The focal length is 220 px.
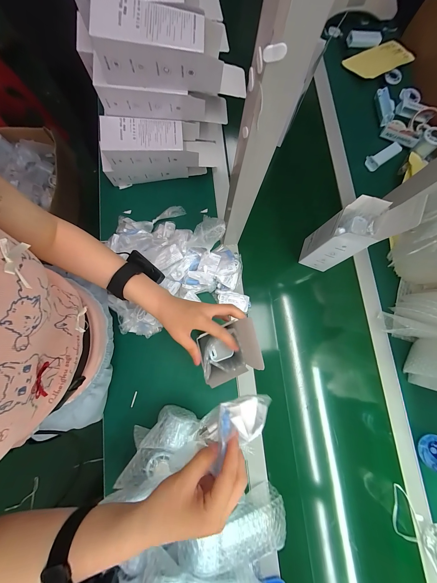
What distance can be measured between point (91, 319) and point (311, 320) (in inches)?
31.85

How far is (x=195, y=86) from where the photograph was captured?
1.225ft

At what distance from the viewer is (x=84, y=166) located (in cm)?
130.9

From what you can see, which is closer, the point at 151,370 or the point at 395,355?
the point at 151,370

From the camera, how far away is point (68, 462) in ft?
1.331

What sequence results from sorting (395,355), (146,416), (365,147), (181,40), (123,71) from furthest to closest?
(365,147) → (395,355) → (146,416) → (123,71) → (181,40)

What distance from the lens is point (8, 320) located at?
184 mm

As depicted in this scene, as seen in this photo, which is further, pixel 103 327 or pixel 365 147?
pixel 365 147

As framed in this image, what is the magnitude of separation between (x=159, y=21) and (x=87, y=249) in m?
0.355

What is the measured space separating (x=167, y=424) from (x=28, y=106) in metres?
1.631

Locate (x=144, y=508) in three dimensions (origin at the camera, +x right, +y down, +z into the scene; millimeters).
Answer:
(-73, 215, 214)

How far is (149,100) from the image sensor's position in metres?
0.398

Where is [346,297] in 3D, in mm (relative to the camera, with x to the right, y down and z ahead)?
(462, 23, 780)

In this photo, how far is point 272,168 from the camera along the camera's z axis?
702mm

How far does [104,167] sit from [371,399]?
976 millimetres

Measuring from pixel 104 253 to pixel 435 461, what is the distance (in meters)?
0.768

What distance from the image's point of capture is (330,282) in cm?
79.6

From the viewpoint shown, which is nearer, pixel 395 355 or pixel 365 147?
pixel 395 355

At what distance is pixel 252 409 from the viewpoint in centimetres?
25.8

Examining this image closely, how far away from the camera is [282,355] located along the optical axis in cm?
53.1

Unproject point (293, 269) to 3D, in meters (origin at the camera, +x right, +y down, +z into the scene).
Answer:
(0.247, -0.071, 0.707)

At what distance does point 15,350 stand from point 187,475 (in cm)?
20.1

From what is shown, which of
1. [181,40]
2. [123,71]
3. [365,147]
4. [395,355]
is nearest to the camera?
[181,40]
